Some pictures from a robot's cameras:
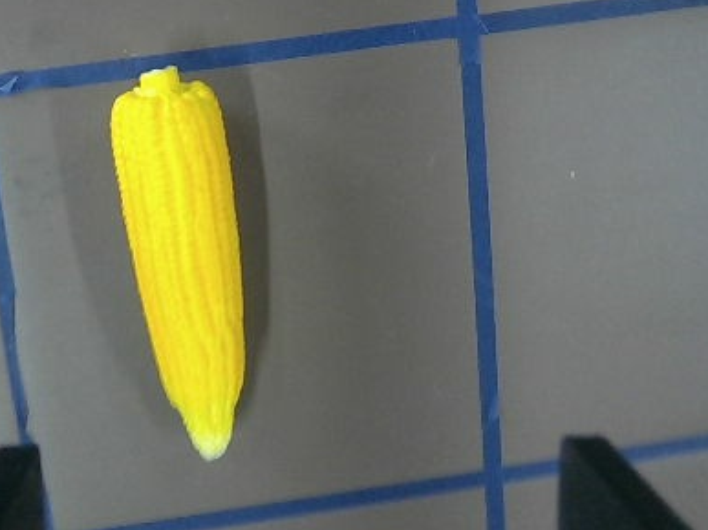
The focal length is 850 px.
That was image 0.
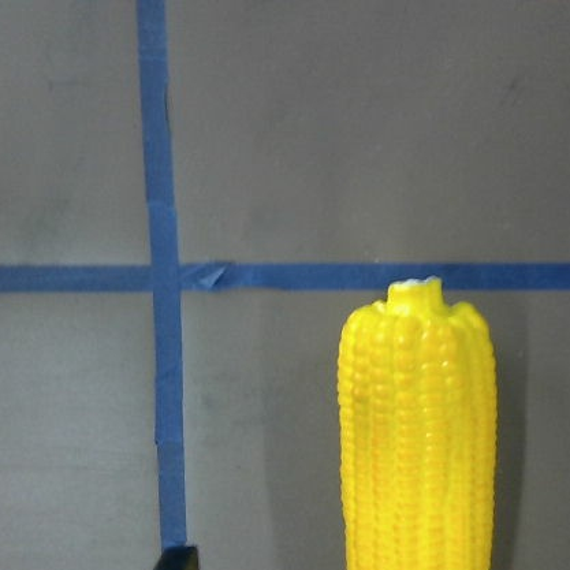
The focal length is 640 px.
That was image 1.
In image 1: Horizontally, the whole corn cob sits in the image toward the right.
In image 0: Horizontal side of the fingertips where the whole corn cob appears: left
